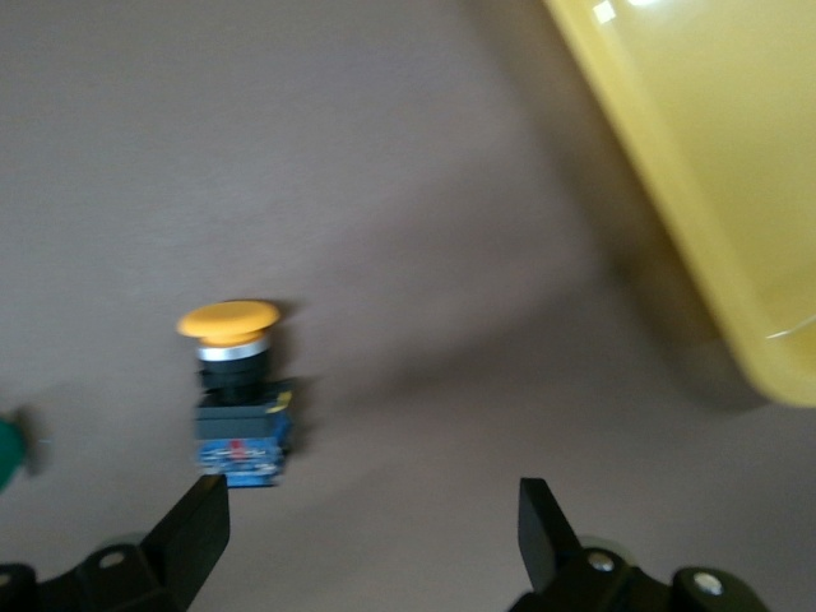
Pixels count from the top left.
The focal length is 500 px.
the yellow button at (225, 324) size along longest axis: 1.5 inches
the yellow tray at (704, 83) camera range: 8.4 inches
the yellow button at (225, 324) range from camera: 7.9 inches
